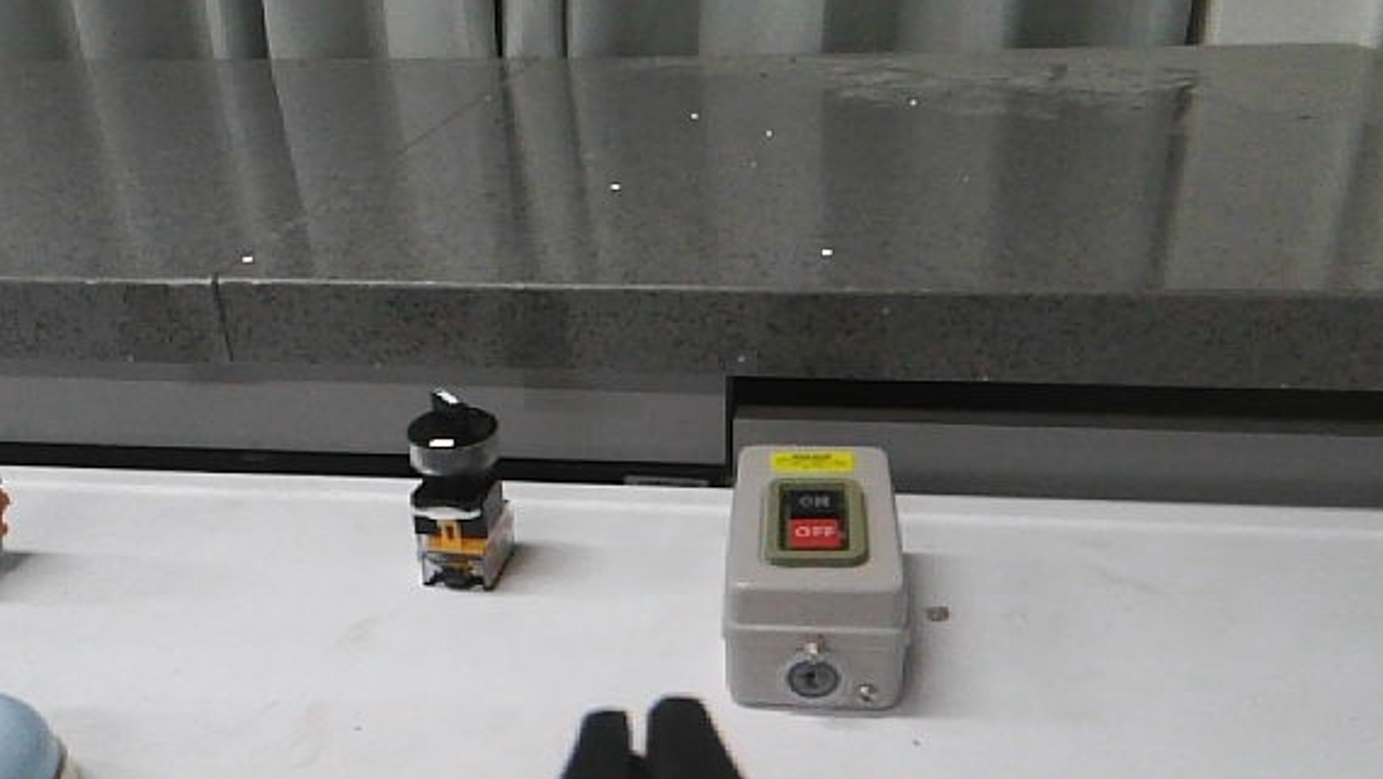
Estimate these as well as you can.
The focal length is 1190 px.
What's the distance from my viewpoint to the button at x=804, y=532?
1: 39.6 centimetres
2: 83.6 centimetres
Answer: 1
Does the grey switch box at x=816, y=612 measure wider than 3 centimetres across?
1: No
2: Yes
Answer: 2
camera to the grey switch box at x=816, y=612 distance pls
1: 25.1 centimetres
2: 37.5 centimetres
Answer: 2
